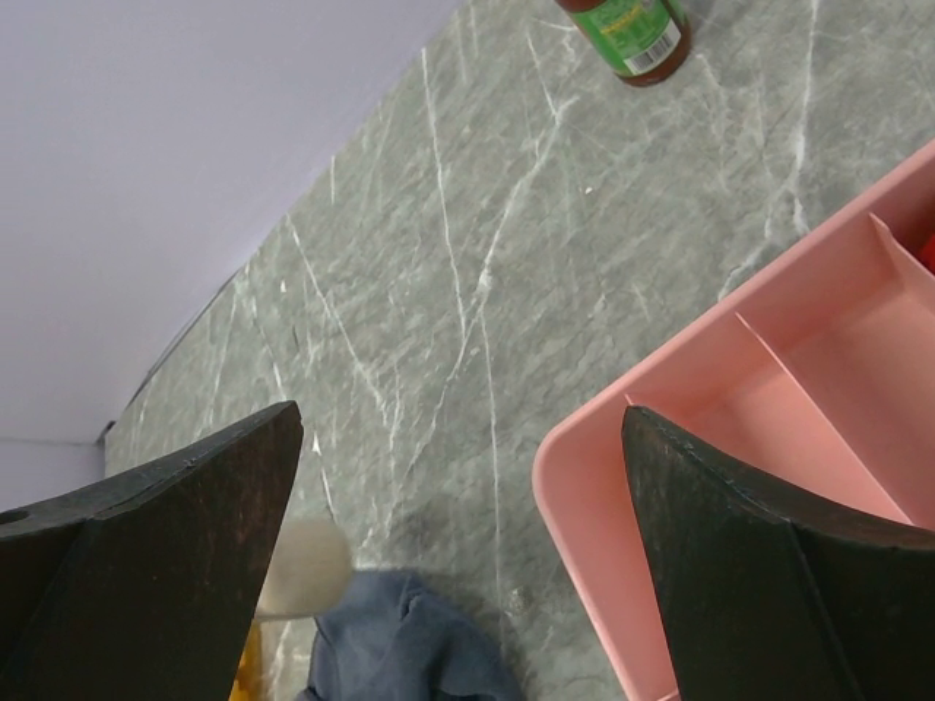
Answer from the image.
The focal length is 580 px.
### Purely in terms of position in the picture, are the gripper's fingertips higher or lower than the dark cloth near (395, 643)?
higher

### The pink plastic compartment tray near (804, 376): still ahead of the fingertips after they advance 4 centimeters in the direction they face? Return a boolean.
true

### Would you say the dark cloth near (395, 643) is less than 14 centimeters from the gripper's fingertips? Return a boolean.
false

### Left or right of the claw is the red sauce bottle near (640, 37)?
right

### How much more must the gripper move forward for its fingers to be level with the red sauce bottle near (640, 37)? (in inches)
11.0 inches

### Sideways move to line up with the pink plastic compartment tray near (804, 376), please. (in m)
0.165 meters to the right

